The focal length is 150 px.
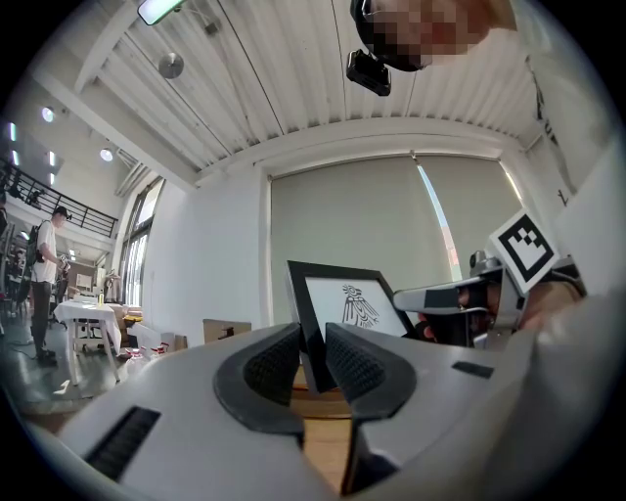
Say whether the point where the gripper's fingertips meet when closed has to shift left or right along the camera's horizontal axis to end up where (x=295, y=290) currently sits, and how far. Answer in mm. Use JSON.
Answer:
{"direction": "left", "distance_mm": 23}

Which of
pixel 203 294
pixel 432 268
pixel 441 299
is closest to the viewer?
pixel 441 299

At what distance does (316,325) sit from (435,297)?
127mm

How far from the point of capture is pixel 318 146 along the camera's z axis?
1.411 meters

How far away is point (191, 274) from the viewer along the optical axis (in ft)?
4.576

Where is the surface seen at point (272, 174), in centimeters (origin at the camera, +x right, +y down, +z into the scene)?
(-50.1, -94.7, 166.6)

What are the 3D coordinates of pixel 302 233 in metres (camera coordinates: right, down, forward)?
(-0.102, -0.177, 1.434)

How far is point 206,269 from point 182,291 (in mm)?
511

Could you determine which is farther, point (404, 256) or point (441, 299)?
point (404, 256)

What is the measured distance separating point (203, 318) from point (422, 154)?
3.092 m

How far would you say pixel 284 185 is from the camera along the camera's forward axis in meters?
1.631

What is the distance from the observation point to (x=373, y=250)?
4.150ft

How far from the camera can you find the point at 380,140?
1.315 metres

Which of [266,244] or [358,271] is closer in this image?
[358,271]

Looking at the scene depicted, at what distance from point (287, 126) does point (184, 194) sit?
1897 millimetres

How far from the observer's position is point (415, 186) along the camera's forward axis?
1324 millimetres

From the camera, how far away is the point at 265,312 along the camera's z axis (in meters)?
1.183

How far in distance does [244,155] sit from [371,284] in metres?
2.048

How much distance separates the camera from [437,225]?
3.896 feet

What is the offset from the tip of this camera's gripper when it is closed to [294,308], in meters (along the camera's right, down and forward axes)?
(-0.023, -0.006, 0.006)

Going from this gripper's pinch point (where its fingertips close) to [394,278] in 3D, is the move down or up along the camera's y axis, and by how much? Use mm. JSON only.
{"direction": "down", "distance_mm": 181}

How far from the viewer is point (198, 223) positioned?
155.7 cm

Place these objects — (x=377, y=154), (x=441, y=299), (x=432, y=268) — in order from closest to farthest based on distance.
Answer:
(x=441, y=299), (x=432, y=268), (x=377, y=154)

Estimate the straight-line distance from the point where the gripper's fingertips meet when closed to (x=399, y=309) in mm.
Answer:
96

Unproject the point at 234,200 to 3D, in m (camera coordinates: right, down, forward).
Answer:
(-0.883, -0.575, 1.492)

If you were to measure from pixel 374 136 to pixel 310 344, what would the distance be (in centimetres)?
192.3

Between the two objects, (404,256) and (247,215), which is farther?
(247,215)
